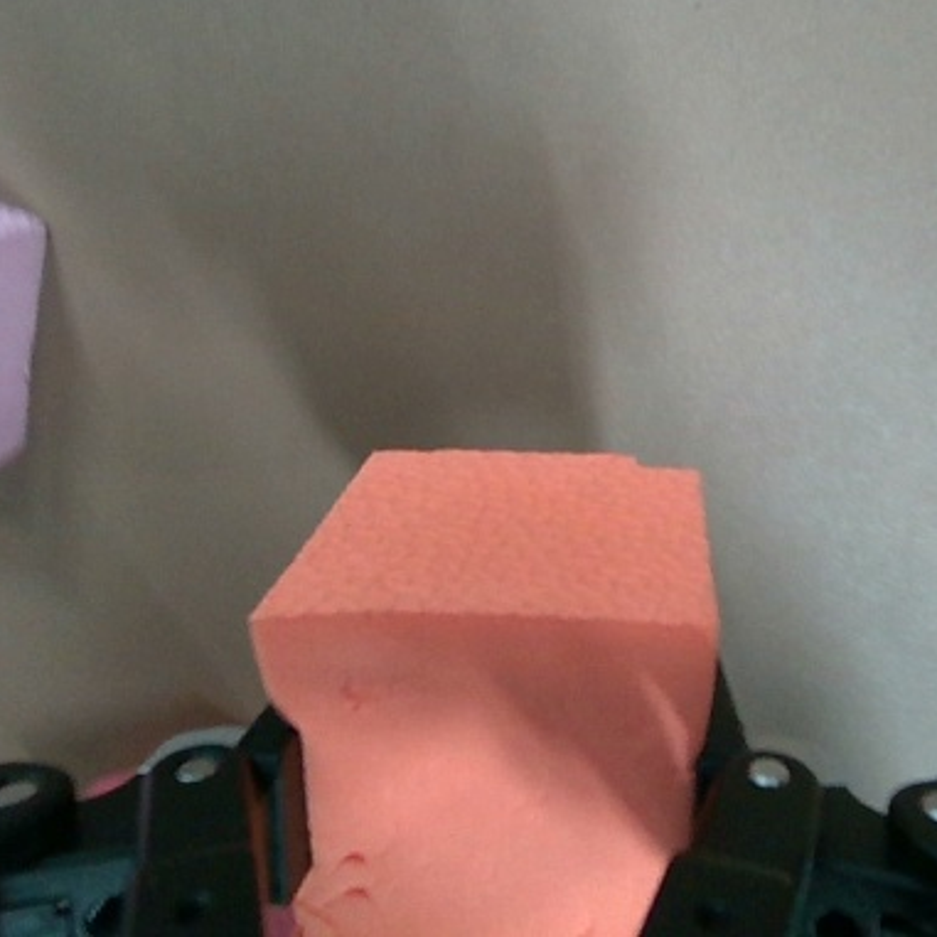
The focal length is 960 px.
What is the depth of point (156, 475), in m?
0.252
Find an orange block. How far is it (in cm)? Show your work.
Location: (483, 643)
Endpoints: (269, 693), (711, 693)
Size in pixels = 711 − 269 = 442 px
True size ≈ 5.5 cm
Distance from the camera = focal length × true size ÷ size in pixels = 960 × 5.5 ÷ 442 = 11.9 cm
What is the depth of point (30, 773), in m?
0.112
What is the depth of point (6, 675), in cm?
27.4
